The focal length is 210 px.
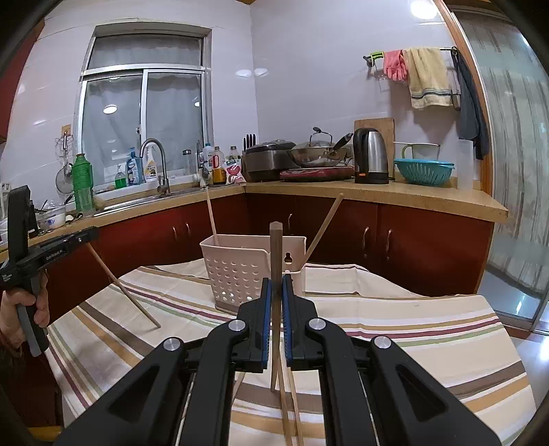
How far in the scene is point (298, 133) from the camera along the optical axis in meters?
1.417

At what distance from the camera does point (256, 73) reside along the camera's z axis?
5.066 feet

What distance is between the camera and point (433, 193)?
1.647 feet

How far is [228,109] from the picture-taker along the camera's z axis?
1.498 meters

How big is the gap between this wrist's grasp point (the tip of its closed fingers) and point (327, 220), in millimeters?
179

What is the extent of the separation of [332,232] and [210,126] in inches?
52.72

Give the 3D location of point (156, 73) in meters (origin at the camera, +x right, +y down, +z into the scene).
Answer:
(-0.961, -1.273, 1.123)

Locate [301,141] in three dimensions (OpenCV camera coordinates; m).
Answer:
(0.189, -0.648, 1.415)

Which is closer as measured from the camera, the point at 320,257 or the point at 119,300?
the point at 119,300

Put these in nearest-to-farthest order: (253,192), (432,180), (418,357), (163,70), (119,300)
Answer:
(418,357) < (119,300) < (432,180) < (253,192) < (163,70)

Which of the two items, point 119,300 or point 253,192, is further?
point 253,192

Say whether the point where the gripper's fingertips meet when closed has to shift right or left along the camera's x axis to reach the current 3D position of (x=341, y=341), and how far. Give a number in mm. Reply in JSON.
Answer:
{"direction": "right", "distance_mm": 22}

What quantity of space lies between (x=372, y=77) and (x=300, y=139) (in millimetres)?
697

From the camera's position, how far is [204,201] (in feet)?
3.109

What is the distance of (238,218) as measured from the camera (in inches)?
43.35

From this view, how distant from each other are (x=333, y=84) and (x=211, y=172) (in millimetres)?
1016

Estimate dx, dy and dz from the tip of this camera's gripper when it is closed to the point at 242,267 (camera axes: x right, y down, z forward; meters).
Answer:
(-0.056, 0.022, 0.212)

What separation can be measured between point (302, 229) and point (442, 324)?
648 millimetres

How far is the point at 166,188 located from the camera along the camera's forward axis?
1.179m

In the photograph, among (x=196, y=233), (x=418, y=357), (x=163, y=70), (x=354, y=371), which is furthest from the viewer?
(x=163, y=70)

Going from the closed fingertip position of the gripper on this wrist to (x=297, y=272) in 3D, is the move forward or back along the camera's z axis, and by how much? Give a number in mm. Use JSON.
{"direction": "forward", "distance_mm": 194}

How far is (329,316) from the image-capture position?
1.159 ft

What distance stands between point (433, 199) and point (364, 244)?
273 millimetres

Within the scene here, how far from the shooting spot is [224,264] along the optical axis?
35.3 cm

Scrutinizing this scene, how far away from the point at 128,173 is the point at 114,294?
39.82 inches

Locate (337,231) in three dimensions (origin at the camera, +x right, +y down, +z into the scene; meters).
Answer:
(0.219, 0.000, 0.726)

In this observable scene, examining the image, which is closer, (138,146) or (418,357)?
(418,357)
